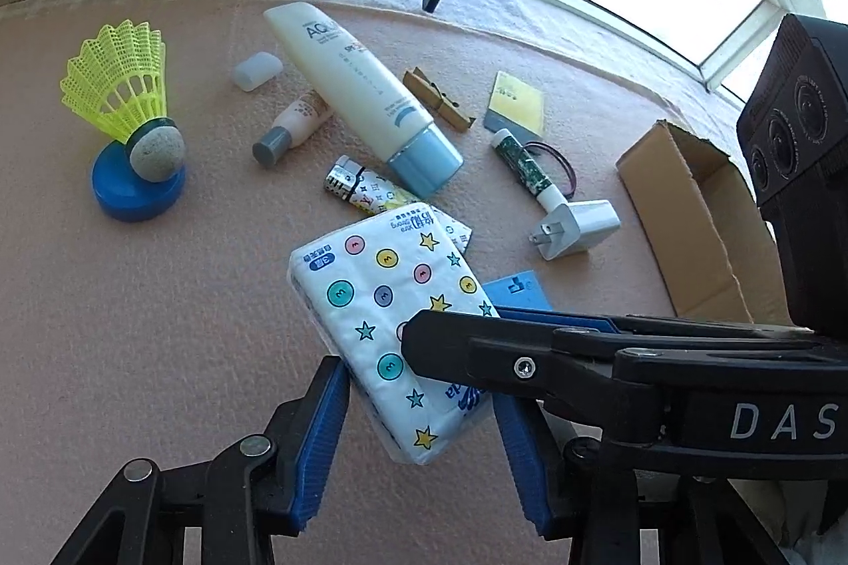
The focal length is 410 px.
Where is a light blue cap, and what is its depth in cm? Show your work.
Position in the image: (427, 161)
Opposite edges: (402, 184), (449, 141)
Size in the image = √((449 - 402)² + (184 - 141)²) = 64 px
Physical size ≈ 3.5 cm
Depth = focal length · physical size / size in the image = 410 · 3.5 / 64 = 22.4 cm
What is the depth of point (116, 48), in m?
0.130
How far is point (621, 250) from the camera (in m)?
0.286
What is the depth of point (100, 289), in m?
0.140
